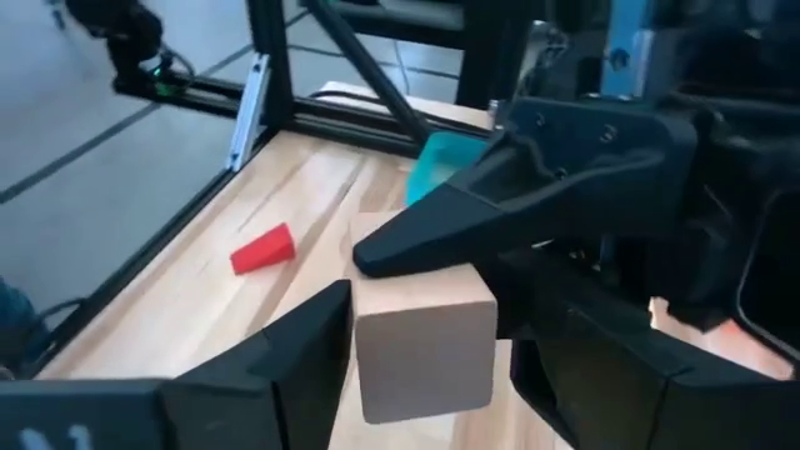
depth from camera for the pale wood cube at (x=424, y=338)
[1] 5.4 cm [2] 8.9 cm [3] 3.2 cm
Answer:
[2]
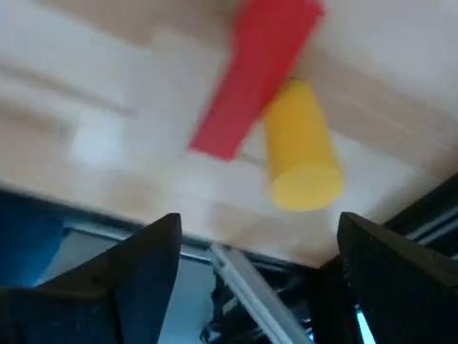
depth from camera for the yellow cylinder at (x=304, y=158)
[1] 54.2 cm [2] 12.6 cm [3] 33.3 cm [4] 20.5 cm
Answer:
[2]
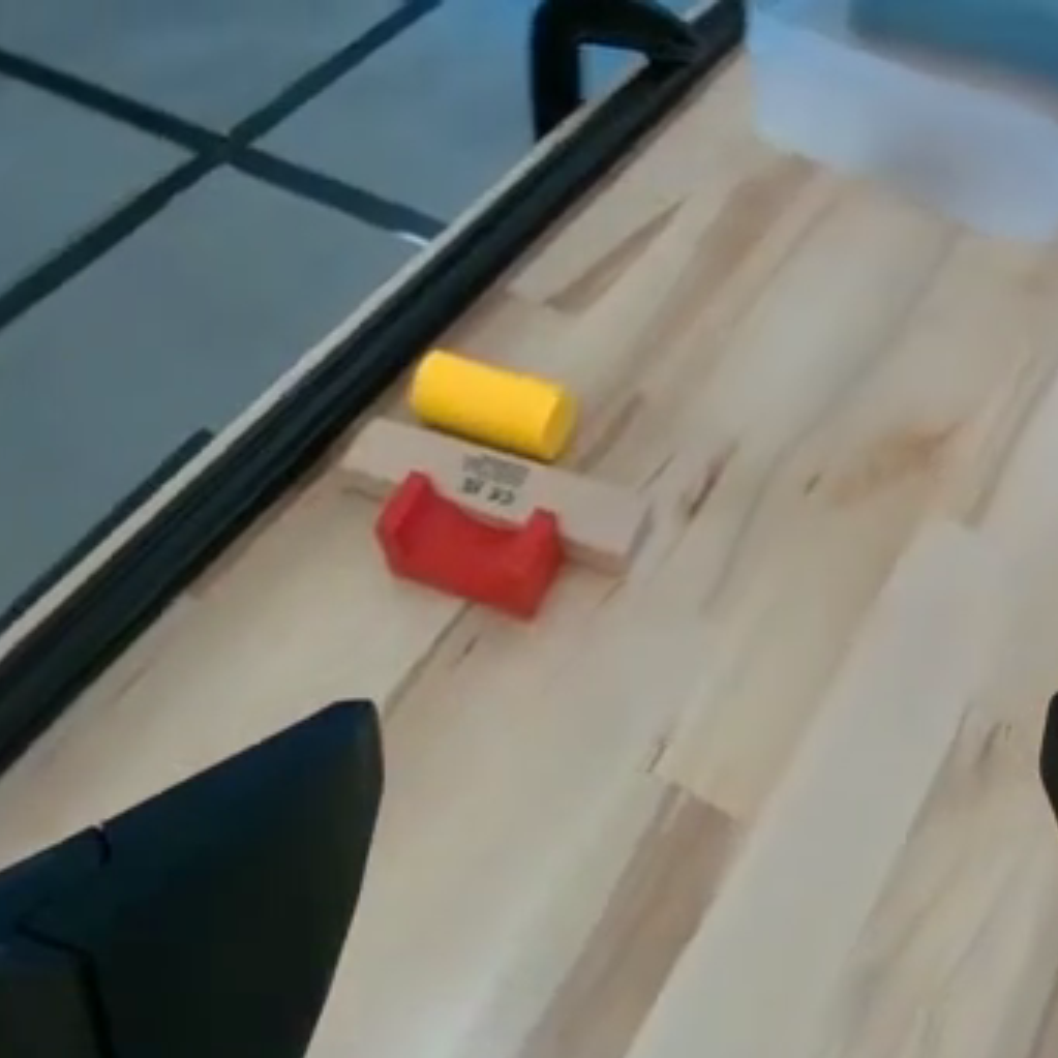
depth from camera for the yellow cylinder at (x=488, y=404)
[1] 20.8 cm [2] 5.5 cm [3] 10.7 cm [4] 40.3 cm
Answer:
[4]
